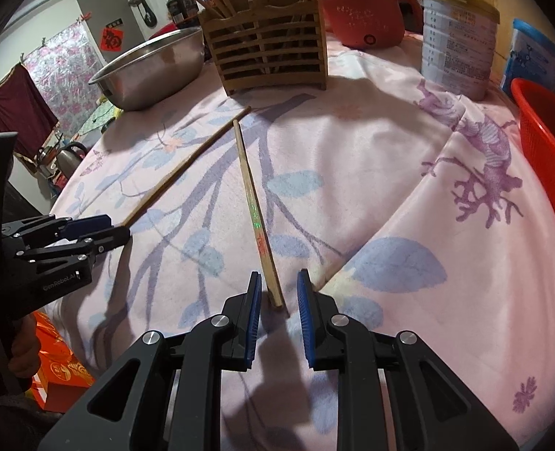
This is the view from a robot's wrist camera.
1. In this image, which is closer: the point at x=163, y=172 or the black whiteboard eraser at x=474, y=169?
black whiteboard eraser not found
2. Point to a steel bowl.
x=150, y=72
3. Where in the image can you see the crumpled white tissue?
not visible
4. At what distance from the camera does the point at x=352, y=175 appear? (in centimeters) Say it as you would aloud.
sixteen centimetres
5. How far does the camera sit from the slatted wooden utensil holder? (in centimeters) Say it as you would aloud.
twenty-two centimetres
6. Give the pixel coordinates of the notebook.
no notebook visible
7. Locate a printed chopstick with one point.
x=255, y=214
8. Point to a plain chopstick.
x=185, y=167
